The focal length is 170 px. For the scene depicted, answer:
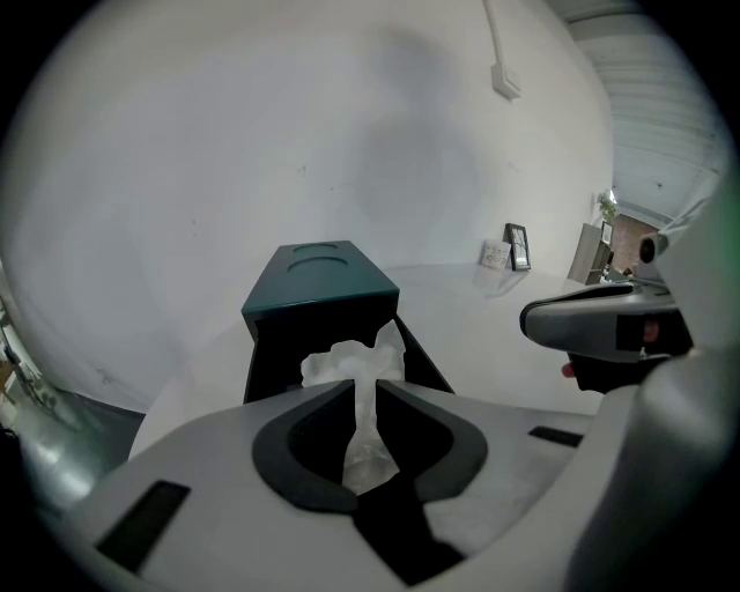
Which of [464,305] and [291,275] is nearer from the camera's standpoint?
[291,275]

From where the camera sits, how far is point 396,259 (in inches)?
16.15

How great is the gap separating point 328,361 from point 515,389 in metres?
0.199

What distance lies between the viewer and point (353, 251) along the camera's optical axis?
286 mm

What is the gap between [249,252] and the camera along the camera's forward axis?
1.003 ft

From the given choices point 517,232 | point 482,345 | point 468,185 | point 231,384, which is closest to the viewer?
point 231,384

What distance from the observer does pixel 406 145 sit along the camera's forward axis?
0.288 meters

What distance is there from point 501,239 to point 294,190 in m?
0.597

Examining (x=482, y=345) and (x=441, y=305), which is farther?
(x=441, y=305)

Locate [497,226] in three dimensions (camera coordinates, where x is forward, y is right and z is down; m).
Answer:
(0.445, 0.392, -0.217)

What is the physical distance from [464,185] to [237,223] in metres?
0.513

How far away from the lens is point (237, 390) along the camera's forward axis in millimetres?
138

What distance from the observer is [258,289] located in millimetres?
162

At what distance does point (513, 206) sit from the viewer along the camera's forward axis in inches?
16.79

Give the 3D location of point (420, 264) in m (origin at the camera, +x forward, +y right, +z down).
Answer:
(0.436, 0.130, -0.083)

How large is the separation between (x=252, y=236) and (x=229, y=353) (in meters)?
0.229

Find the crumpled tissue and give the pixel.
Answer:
[354, 368]

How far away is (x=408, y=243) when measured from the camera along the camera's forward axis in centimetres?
39.9
